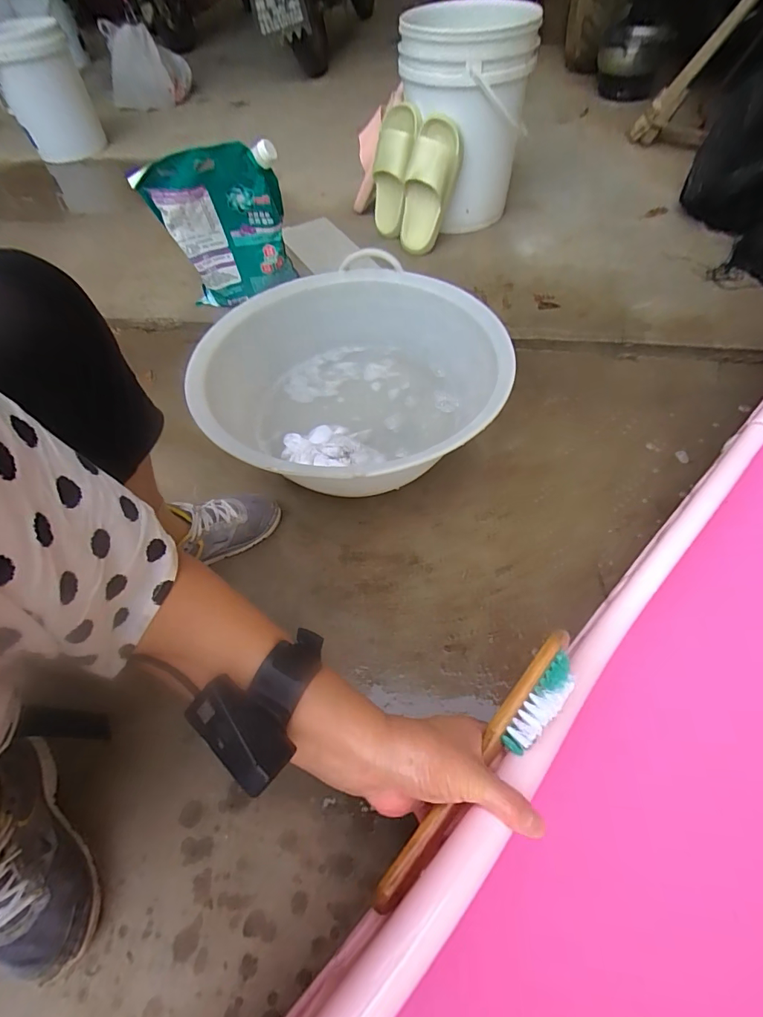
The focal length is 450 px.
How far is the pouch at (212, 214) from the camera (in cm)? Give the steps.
Edges: (188, 148), (256, 295)
Actual size ≈ 33.7 cm
Size in pixels = √((256 − 188)² + (295 − 148)²) = 162 px
Distance from the camera = focal length × actual size / size in pixels = 450 × 33.7 / 162 = 93.6 cm
